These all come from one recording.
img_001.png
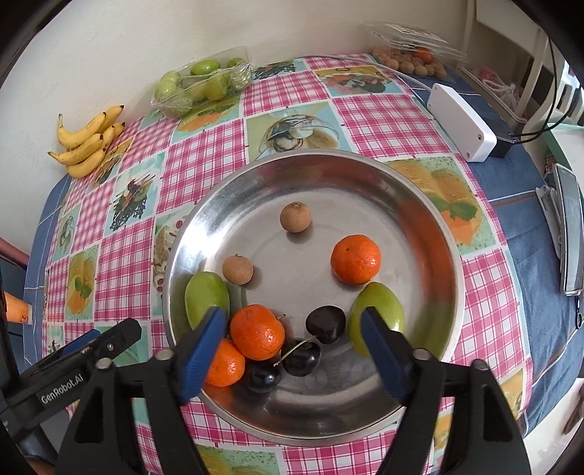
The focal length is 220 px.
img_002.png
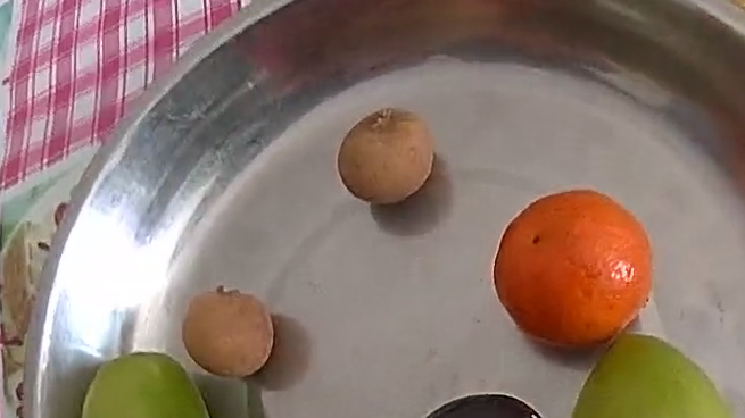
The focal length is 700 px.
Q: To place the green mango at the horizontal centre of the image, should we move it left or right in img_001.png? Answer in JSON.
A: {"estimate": "right"}
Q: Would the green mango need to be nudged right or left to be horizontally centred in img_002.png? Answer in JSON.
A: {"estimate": "left"}
